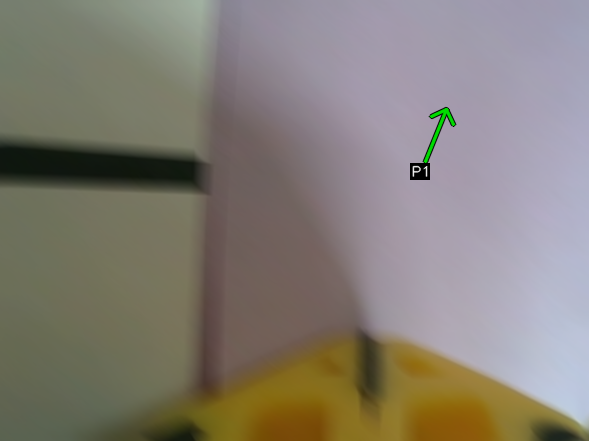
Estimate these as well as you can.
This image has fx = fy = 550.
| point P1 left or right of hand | right |
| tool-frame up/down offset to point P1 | up 4 centimeters |
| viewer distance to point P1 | 10 centimeters |
